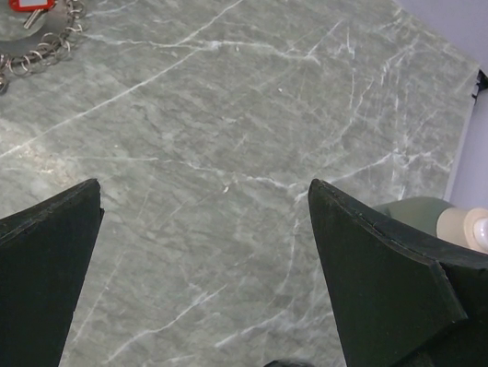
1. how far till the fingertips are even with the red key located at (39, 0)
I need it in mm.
Approx. 304 millimetres.
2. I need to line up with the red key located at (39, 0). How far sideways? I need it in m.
Left by 0.199 metres.
